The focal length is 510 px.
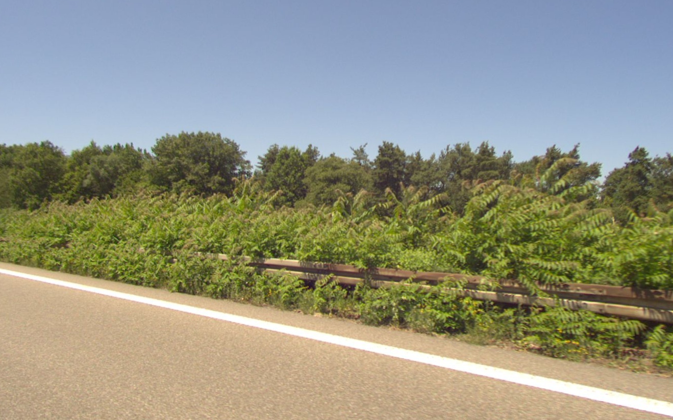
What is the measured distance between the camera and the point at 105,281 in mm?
11463

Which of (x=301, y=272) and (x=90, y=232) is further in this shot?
(x=90, y=232)

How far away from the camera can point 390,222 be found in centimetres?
807

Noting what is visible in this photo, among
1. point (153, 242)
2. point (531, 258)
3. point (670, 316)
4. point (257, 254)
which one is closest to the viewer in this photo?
point (670, 316)

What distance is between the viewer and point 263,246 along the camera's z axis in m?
9.55

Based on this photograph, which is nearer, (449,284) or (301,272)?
(449,284)

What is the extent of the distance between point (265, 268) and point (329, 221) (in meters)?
1.51

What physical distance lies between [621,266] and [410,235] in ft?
9.94

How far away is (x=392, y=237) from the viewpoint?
885 centimetres

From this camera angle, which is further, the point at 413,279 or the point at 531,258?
the point at 413,279

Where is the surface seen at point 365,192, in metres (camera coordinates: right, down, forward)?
(0.51, -0.29, 8.97)

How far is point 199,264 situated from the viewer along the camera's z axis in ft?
31.4

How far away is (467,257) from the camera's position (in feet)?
23.7

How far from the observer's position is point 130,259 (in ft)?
36.3

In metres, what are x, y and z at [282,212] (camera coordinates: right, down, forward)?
(-1.17, 0.06, 10.90)

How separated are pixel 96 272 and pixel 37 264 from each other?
3.84 m

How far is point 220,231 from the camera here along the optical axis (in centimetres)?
1027

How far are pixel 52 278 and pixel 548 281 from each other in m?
11.2

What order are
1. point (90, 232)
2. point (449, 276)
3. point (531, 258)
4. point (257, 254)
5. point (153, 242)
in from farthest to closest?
point (90, 232) → point (153, 242) → point (257, 254) → point (449, 276) → point (531, 258)

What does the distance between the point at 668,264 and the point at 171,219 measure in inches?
422

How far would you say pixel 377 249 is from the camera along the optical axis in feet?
25.8

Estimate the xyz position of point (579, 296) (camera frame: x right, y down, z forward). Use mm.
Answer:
(2701, 933, 5732)

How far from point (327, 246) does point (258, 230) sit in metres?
2.13
